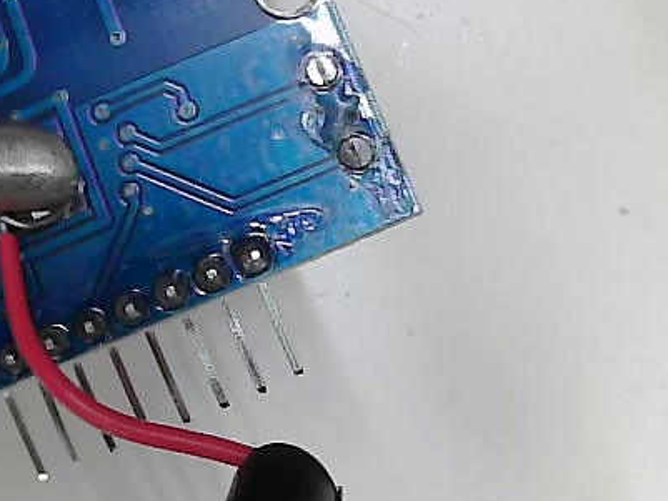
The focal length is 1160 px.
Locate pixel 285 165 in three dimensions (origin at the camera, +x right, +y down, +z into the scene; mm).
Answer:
(-6, -10, 133)

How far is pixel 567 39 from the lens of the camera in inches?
8.59

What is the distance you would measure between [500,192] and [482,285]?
0.02m

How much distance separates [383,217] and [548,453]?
0.10 meters

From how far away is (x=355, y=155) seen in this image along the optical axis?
0.438ft

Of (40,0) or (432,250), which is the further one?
(432,250)

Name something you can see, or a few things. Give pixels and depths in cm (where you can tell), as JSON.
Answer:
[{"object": "board", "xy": [107, 30], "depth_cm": 13.1}, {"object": "wire", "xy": [74, 396]}]

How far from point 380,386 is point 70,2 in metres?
0.11

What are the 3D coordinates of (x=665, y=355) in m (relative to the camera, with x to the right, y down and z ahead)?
(0.065, 0.021, 0.219)

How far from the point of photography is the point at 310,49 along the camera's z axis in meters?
0.13

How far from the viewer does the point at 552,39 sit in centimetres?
21.8

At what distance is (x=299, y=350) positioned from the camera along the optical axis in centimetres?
21.2

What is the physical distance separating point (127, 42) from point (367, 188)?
0.109ft

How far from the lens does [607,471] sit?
217 millimetres

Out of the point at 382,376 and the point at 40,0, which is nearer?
the point at 40,0

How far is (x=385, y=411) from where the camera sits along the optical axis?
213 millimetres

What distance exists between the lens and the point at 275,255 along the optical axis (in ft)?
0.43
